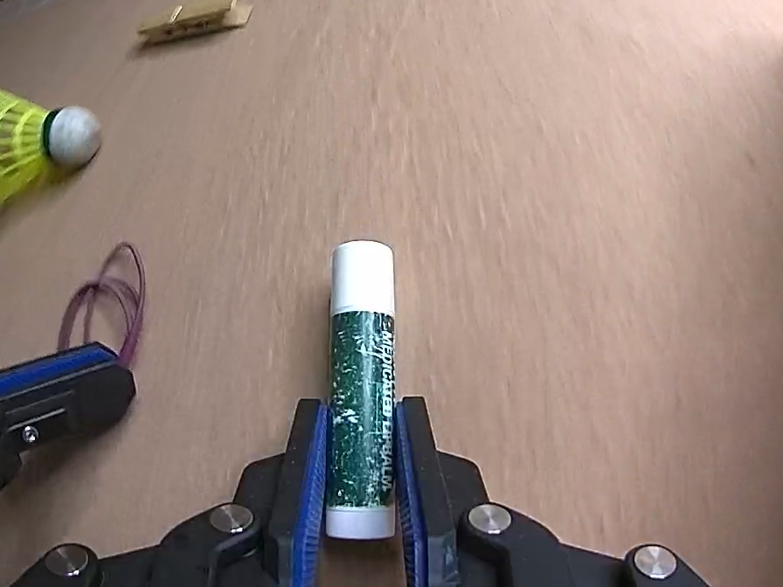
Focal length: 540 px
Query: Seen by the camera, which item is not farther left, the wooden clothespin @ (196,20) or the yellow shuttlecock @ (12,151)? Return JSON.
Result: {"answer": "the wooden clothespin"}
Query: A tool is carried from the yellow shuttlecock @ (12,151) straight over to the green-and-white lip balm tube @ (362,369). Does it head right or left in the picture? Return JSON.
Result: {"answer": "right"}
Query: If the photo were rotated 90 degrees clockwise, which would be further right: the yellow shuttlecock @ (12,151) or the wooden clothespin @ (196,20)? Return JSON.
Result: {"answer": "the wooden clothespin"}
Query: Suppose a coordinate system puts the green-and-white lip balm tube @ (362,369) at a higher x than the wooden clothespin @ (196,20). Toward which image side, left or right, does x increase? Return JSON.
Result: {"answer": "right"}
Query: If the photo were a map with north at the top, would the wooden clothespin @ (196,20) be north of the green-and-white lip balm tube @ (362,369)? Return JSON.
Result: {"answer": "yes"}
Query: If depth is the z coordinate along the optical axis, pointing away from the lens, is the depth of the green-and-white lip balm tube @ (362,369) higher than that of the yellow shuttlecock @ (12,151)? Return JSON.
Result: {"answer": "no"}
